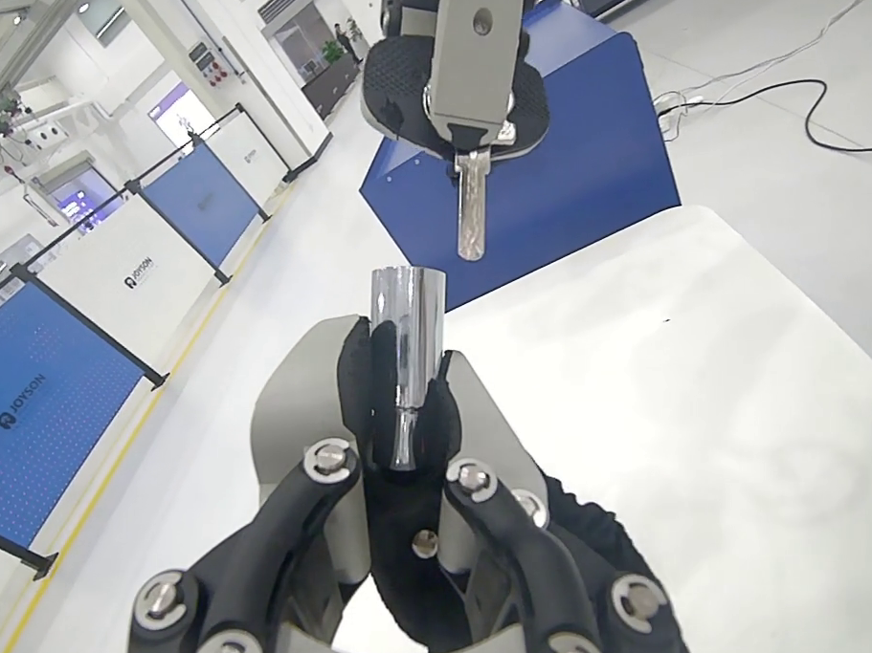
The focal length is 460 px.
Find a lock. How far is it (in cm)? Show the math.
Position in the image: (405, 349)
Opposite edges: (399, 469), (409, 266)
Apparent size = √((409 - 399)² + (469 - 266)²) = 203 px
Physical size ≈ 5.1 cm
Distance from the camera = focal length · physical size / apparent size = 460 · 5.1 / 203 = 11.6 cm
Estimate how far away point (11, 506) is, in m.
2.361
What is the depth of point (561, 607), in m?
0.067
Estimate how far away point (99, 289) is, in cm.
336.2
